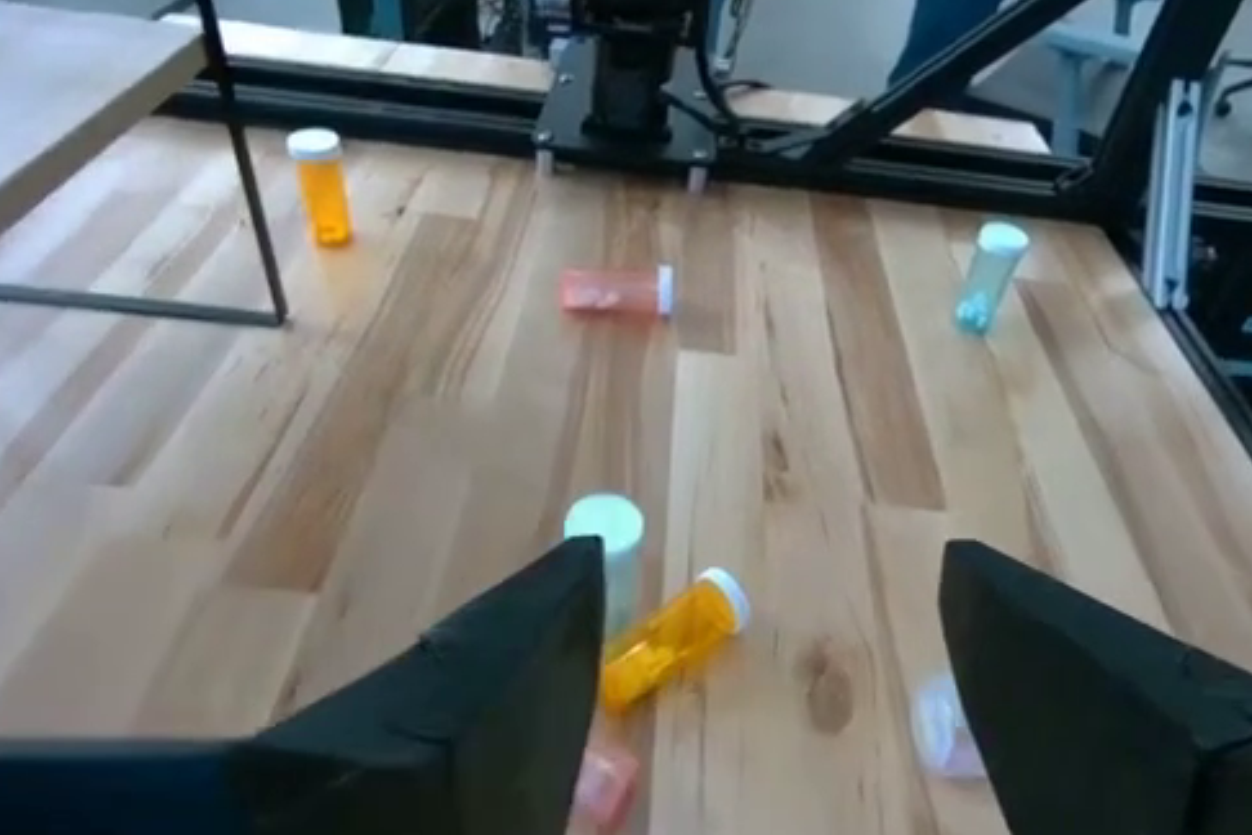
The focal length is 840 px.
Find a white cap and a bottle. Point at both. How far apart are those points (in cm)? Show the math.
White cap: at (315, 143), depth: about 45.7 cm
Bottle: at (671, 643), depth: about 31.5 cm
Gap across the image: about 31.4 cm
Depth gap = 45.7 - 31.5 = 14.2 cm
Straight-line distance = sqrt(gap across the image^2 + depth gap^2) = sqrt(31.4^2 + 14.2^2) = 34.5 cm
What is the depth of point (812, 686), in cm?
32.1
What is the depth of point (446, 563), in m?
0.341
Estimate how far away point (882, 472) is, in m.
0.412
